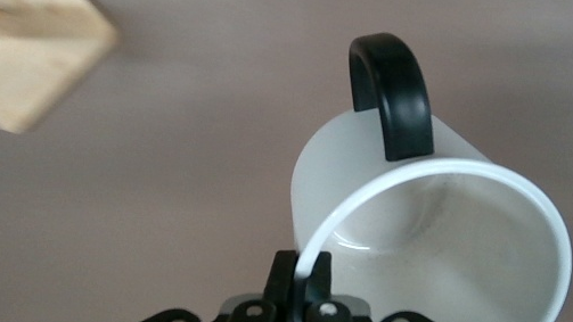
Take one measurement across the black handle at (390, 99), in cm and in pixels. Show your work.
Actual span: about 4.2 cm
Edges: (377, 34), (402, 158)
Apparent span = sqrt((402 - 377)^2 + (158 - 34)^2) = 126 px
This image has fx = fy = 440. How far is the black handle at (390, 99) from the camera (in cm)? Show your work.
Depth = focal length * actual span / apparent span = 440 * 4.2 / 126 = 14.7 cm
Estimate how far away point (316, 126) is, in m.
0.445
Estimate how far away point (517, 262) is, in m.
0.171
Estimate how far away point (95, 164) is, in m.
0.462
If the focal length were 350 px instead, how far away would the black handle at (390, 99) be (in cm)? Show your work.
Depth = focal length * actual span / apparent span = 350 * 4.2 / 126 = 11.7 cm
